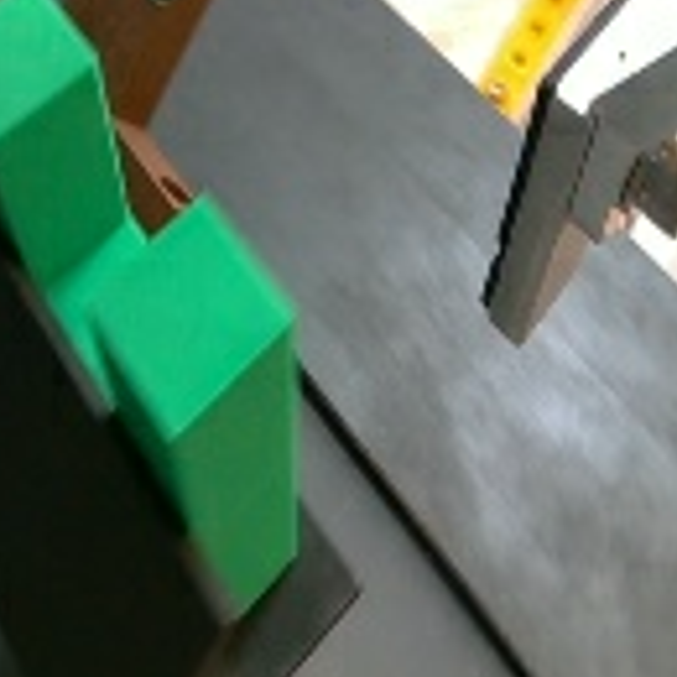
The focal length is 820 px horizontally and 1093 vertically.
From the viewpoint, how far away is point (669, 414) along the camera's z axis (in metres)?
0.44

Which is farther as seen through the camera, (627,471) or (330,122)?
(330,122)

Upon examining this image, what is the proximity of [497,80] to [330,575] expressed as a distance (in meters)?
0.40

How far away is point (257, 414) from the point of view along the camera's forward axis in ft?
0.55

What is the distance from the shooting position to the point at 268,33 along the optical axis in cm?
52.6

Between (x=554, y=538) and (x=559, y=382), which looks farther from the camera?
(x=559, y=382)

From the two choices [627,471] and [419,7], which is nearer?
[627,471]

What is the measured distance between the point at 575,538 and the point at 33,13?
31.0 centimetres

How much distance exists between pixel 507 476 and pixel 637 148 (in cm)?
31.9

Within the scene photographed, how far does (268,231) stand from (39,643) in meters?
0.29

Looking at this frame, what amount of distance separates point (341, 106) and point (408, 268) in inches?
3.91

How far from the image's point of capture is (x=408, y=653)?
32.4 centimetres

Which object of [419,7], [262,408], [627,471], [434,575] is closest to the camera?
[262,408]

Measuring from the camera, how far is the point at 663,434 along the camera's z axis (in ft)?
1.41

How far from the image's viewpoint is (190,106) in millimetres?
497

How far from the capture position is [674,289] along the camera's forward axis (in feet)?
1.55

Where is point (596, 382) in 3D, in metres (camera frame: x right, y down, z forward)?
(0.135, 0.017, 0.439)

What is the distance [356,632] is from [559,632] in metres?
0.12

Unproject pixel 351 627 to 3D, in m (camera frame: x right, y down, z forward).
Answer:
(0.004, 0.079, 0.306)

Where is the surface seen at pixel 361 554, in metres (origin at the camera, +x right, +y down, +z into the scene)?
(0.009, 0.068, 0.350)

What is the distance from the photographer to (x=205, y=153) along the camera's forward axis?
0.48 meters

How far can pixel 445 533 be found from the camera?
395mm

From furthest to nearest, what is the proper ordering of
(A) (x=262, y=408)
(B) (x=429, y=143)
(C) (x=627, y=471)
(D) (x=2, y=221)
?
(B) (x=429, y=143), (C) (x=627, y=471), (D) (x=2, y=221), (A) (x=262, y=408)
